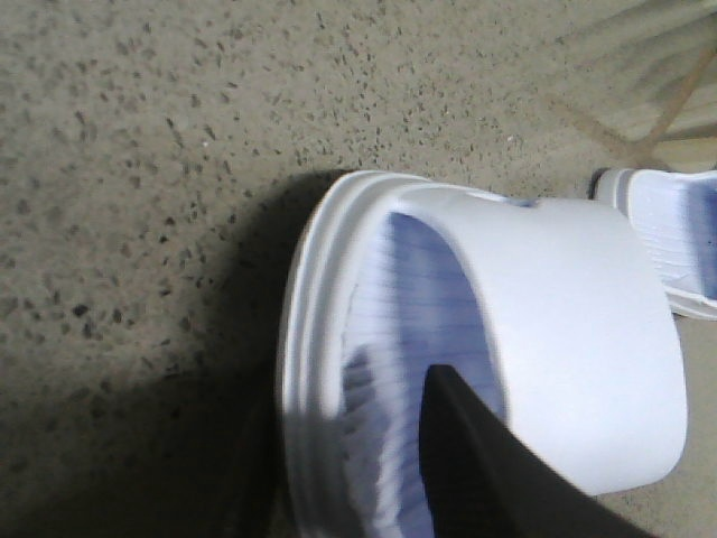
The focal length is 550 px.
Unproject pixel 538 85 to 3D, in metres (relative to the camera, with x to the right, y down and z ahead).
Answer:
(0.094, -0.085, 0.292)

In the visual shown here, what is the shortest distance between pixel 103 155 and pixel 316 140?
0.062 metres

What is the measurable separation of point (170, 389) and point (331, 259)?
0.140ft

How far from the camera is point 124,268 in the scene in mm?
112

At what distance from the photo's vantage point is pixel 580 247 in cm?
15.8

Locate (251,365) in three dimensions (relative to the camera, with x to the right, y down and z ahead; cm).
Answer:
(-2.5, 2.8, 13.0)

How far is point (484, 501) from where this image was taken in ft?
0.242

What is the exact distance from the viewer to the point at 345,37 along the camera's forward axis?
0.177 m

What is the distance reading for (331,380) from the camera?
103 millimetres

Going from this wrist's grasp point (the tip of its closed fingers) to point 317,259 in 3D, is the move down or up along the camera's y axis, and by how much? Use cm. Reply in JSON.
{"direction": "up", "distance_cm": 3.0}

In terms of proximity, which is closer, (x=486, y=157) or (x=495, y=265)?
(x=495, y=265)

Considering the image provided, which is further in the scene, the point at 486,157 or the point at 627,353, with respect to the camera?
the point at 486,157

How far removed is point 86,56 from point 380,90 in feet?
0.319

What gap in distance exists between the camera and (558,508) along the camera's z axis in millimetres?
68

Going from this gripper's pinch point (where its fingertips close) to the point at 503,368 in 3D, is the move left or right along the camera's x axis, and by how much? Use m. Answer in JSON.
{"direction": "right", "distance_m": 0.033}

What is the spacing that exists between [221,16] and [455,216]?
0.078 m

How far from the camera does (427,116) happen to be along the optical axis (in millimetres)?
206

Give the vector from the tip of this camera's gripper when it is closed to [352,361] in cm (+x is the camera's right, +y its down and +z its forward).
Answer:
(-0.1, -0.7, 0.8)

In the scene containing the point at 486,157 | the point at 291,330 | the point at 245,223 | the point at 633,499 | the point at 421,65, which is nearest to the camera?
the point at 291,330

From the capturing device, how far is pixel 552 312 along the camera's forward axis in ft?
0.459

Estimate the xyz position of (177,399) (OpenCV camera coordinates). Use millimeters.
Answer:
(-38, 32, 115)

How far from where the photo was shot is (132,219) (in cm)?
11.5

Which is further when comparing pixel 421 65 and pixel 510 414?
pixel 421 65

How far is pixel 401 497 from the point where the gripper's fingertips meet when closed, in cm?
2.4

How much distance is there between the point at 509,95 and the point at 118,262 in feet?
0.677

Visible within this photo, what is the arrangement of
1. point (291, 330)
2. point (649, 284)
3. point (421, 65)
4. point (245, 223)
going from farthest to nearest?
point (421, 65) → point (649, 284) → point (245, 223) → point (291, 330)
